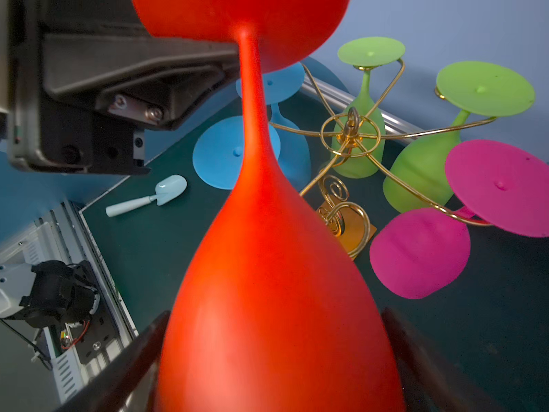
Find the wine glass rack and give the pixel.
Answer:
(351, 136)

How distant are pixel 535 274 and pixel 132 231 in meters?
0.844

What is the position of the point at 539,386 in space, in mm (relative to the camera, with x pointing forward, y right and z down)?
(371, 398, 253)

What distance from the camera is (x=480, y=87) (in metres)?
0.210

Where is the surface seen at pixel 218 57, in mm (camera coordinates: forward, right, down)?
(87, -22, -55)

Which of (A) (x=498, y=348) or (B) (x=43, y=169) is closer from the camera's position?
(B) (x=43, y=169)

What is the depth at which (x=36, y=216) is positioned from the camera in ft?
2.052

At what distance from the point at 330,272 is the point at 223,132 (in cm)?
17.1

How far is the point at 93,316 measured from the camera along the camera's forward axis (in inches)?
19.14

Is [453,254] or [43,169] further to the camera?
[453,254]

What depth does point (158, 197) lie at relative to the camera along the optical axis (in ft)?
1.985

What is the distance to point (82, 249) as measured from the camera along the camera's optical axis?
574 mm

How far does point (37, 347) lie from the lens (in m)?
0.476

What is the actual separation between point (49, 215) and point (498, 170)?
0.909m

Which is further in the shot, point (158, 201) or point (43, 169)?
point (158, 201)

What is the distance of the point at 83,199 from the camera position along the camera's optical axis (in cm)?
68.6

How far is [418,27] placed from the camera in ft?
1.368

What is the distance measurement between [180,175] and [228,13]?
620mm
